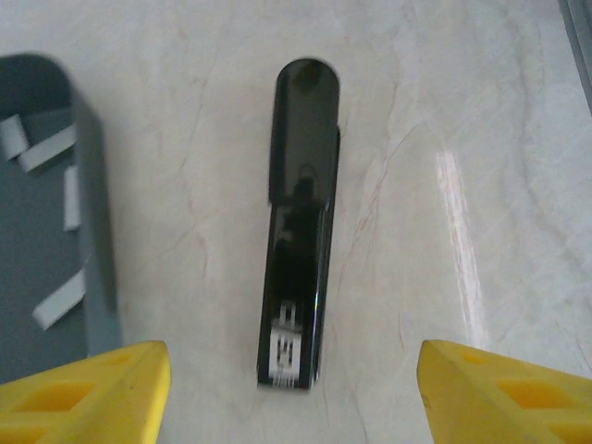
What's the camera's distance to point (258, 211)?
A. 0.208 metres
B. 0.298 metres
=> A
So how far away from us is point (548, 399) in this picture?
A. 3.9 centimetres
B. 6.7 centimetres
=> B
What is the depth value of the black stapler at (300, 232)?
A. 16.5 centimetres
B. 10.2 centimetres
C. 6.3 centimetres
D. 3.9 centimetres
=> A
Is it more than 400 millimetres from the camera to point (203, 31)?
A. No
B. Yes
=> A
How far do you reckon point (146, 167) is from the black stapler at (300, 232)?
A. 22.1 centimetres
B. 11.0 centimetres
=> B
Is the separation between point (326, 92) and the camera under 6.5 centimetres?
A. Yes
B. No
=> B
